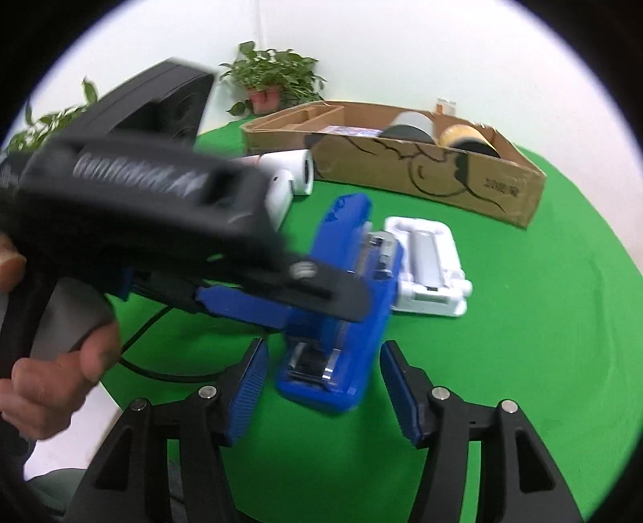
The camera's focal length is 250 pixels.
Prompt: Point 392,169 — depth?
(A) 26.7 centimetres
(B) 15.2 centimetres
Response: A

Prompt: Estimate how far from the lens point 505,381 is.
(A) 11.9 centimetres
(B) 6.1 centimetres
(C) 23.4 centimetres
(D) 45.9 centimetres
Response: A

Prompt: point 354,165 further from lens than point 348,459
(A) Yes
(B) No
Response: A

Prompt: Estimate the camera's range to point 510,388.
(A) 20.2 centimetres
(B) 11.5 centimetres
(C) 6.5 centimetres
Response: B

